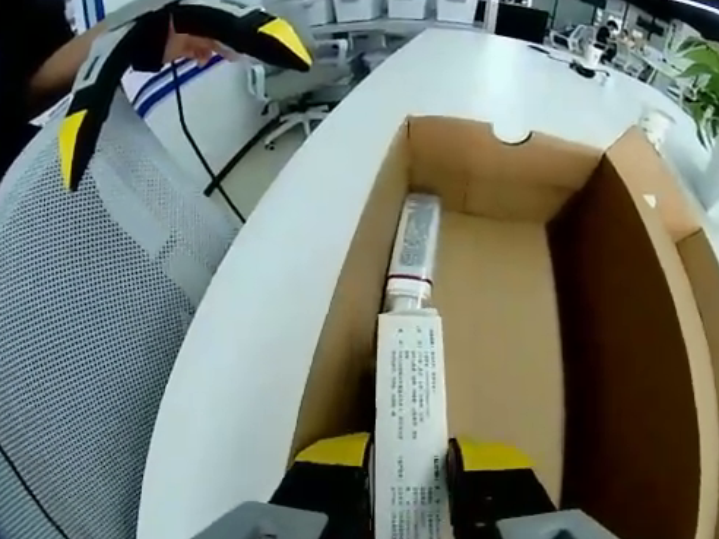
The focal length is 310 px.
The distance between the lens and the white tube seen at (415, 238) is 20 centimetres.
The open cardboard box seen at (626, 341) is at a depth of 12 centimetres.
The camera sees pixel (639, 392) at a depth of 10 centimetres.
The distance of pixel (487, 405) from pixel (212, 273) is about 25 centimetres.
